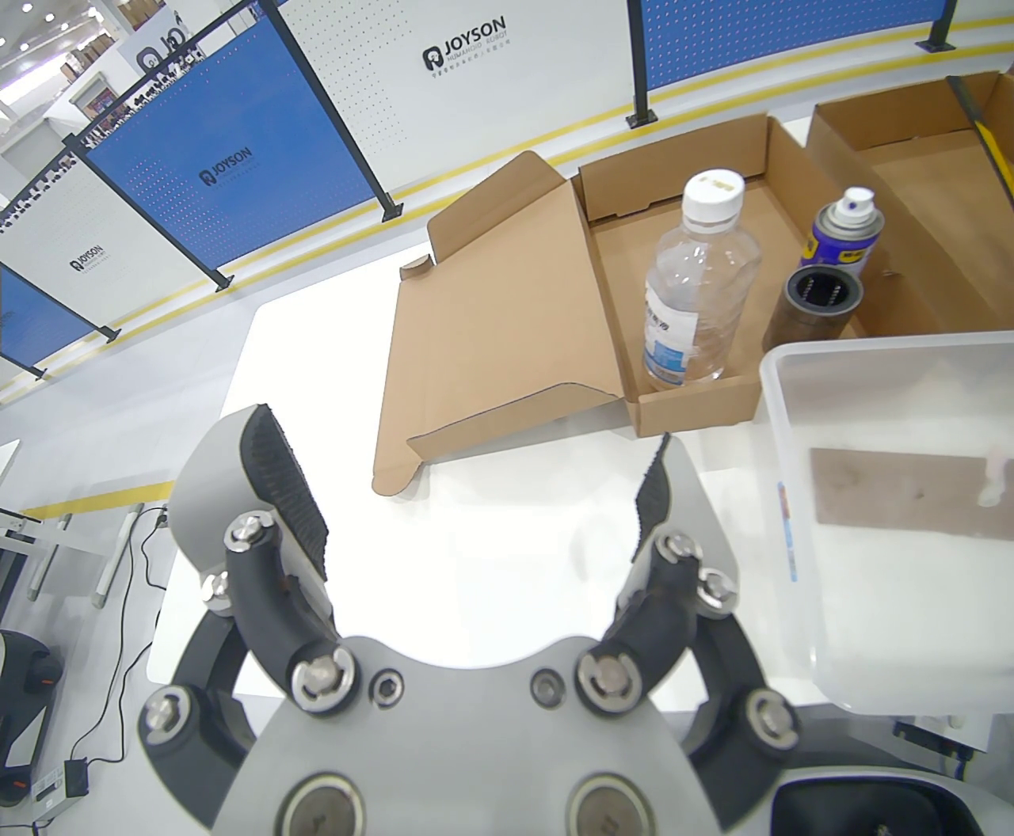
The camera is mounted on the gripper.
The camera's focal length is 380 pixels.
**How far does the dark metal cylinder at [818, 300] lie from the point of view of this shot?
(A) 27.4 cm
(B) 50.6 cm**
A

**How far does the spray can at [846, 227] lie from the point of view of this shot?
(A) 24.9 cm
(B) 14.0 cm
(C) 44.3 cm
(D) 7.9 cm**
A

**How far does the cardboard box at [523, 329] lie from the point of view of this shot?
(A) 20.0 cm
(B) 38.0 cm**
B

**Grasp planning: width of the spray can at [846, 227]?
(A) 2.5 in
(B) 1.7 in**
B

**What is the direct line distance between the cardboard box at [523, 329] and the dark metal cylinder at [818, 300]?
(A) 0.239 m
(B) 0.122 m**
A

